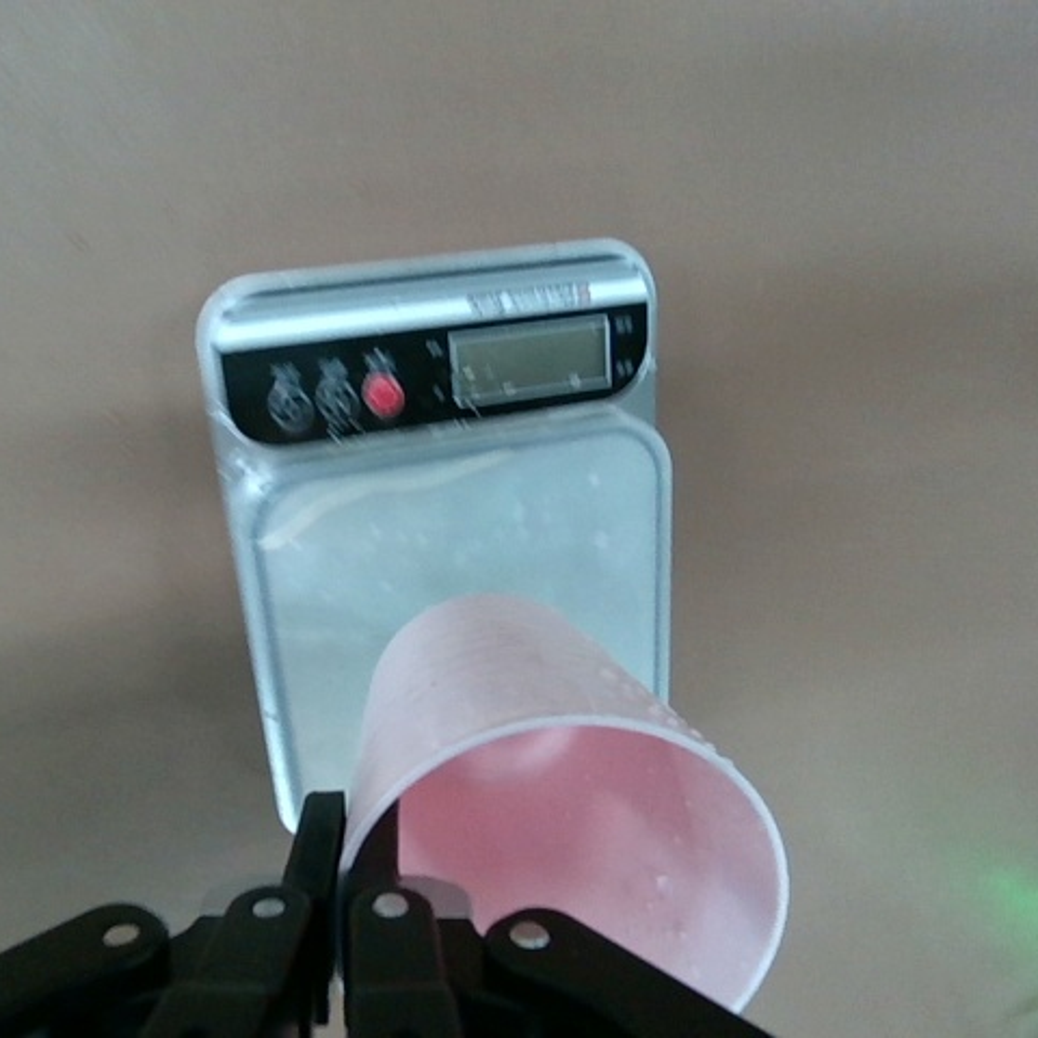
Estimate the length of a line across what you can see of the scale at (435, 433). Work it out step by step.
Real span: about 14.6 cm
Opposite edges: (233, 559), (668, 482)
Span in pixels = sqrt((668 - 233)^2 + (559 - 482)^2) = 442 px
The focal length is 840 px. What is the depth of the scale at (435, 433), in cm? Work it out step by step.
Depth = focal length * real span / span in pixels = 840 * 14.6 / 442 = 27.7 cm
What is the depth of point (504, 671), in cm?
16.4
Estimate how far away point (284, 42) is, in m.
0.243
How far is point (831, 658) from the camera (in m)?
0.374
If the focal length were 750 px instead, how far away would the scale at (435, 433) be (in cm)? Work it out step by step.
Depth = focal length * real span / span in pixels = 750 * 14.6 / 442 = 24.8 cm
